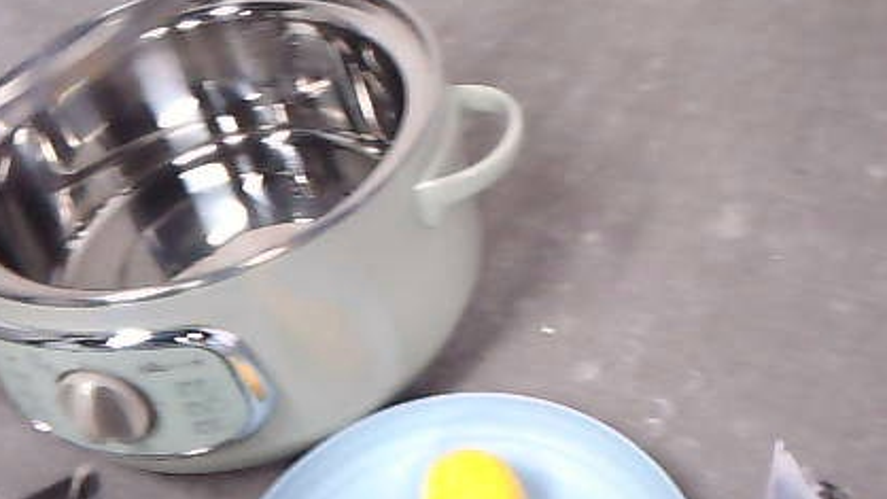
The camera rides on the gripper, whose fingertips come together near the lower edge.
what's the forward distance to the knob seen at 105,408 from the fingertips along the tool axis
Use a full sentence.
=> Along the gripper's pointing direction, the knob seen at 105,408 lies ahead of the fingertips by 0.227 m.
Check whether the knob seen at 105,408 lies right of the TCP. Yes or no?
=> No.
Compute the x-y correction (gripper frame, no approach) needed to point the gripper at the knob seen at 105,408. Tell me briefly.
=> Go 0.135 m to the left and 0.102 m down.
